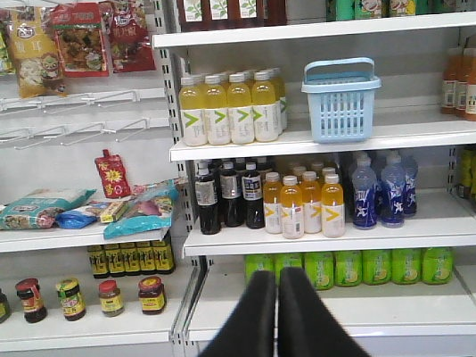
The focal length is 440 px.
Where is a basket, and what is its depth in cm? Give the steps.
Location: (340, 100)
Edge pixels: (308, 103), (373, 98)
Size in the image = √((373 - 308)² + (103 - 98)²) = 65 px
True size ≈ 16.4 cm
Depth = focal length × true size / size in the image = 440 × 16.4 / 65 = 111.0 cm
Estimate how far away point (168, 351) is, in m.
1.377
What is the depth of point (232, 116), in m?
1.178
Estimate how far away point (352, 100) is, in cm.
109.9
